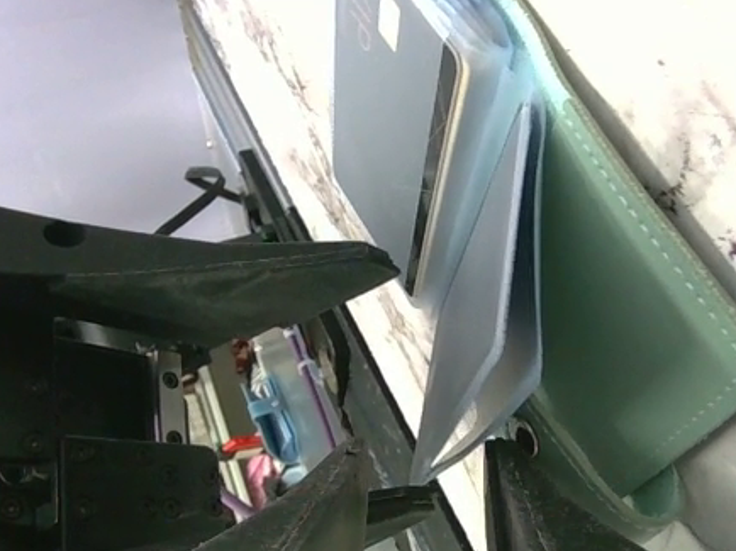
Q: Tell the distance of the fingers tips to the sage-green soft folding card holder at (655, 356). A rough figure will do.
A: 6 cm.
